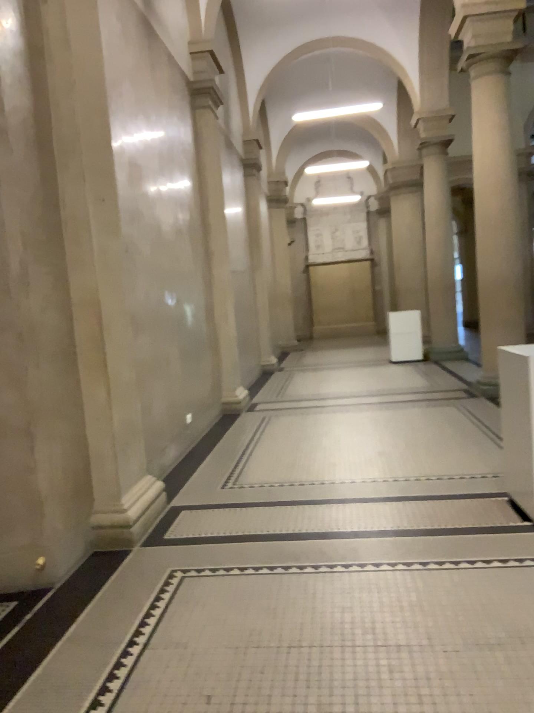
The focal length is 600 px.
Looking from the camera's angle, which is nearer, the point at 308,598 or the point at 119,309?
the point at 308,598

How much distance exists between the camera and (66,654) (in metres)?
2.54

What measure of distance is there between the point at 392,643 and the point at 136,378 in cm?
256

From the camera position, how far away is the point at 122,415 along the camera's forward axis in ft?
12.8

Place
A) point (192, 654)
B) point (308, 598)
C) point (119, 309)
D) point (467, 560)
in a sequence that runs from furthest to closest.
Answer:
point (119, 309) → point (467, 560) → point (308, 598) → point (192, 654)

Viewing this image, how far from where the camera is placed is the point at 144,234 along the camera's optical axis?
489cm

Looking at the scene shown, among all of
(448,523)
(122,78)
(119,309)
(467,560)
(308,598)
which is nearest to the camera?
(308,598)

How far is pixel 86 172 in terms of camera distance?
375cm

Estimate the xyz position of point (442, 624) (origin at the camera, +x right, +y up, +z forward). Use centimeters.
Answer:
(74, -114, 253)

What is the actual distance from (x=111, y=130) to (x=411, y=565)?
332 cm

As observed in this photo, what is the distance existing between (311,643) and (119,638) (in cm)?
86

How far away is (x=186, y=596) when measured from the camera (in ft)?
9.73

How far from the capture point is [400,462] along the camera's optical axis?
4.82 metres

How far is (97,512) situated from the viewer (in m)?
3.70

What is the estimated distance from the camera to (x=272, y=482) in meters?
4.65

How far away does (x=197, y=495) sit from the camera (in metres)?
4.52

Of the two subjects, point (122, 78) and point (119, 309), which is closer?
point (119, 309)

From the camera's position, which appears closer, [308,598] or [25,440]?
[308,598]

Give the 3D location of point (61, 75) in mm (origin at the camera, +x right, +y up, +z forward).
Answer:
(-1245, 1678, 3604)

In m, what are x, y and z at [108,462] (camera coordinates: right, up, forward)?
(-1.00, -0.67, 3.74)

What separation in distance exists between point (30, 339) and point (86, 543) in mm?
1305

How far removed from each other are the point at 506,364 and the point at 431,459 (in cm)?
128

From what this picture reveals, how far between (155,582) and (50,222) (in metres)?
2.08
